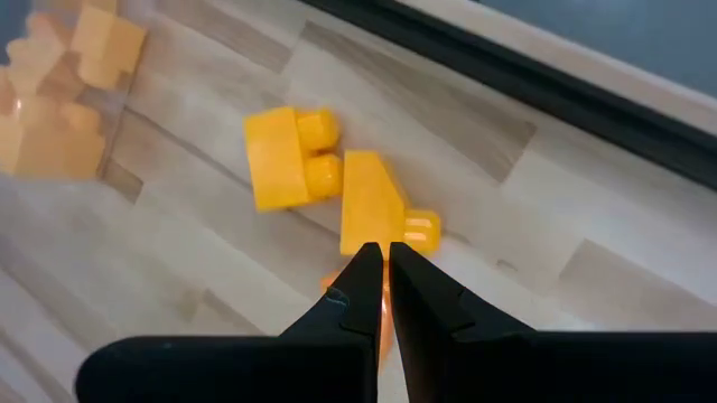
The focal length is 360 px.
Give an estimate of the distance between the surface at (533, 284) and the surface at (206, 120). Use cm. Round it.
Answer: I'd say 26cm.
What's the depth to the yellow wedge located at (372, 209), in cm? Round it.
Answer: Depth: 22cm.
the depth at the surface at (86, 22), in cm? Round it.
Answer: Its depth is about 27cm.
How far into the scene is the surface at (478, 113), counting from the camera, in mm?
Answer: Roughly 225mm from the viewpoint.
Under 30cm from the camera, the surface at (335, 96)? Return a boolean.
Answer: true
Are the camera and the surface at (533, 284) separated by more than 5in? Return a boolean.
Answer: true
